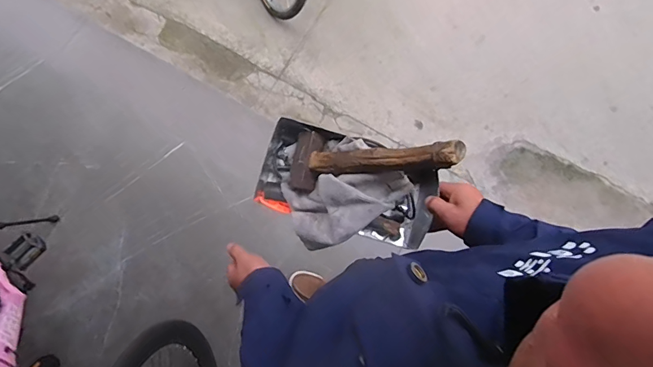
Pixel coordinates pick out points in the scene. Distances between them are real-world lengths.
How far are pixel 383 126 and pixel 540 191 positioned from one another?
748 millimetres

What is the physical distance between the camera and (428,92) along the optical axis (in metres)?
2.036

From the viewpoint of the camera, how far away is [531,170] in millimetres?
1877

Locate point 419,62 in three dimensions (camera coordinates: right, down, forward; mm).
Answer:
(461, -598, 2072)

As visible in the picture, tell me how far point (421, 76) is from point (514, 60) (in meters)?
0.480

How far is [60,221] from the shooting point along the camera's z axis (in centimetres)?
152.1

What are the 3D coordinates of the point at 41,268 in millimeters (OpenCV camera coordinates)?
(-1006, 300, 1475)

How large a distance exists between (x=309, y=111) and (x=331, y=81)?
203 millimetres

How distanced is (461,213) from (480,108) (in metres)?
1.541

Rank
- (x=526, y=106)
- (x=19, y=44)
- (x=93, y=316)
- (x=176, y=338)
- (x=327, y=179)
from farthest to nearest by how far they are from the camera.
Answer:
(x=526, y=106)
(x=19, y=44)
(x=93, y=316)
(x=176, y=338)
(x=327, y=179)

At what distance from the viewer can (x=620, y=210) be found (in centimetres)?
175.4

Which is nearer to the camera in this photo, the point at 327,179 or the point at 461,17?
the point at 327,179

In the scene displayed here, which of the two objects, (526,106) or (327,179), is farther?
(526,106)

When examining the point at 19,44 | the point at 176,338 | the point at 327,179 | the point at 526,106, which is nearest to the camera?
the point at 327,179

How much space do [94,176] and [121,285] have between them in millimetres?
426

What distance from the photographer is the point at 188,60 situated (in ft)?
6.734

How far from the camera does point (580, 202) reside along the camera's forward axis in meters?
1.784

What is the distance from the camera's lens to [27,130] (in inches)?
63.90

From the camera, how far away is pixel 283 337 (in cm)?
48.4

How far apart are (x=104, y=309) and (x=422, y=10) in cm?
198.0

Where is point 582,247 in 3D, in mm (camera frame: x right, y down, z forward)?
(207, 51, 337)

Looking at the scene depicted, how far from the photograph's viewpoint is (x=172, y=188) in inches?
62.39

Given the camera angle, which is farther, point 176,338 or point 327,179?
point 176,338
